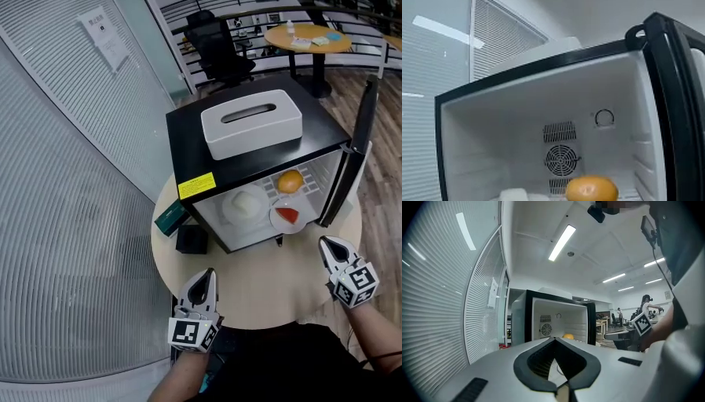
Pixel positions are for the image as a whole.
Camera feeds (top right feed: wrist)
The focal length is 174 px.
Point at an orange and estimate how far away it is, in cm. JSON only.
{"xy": [590, 193], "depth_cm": 27.6}
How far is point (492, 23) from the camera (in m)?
1.333
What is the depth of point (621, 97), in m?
0.366
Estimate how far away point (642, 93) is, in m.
0.216
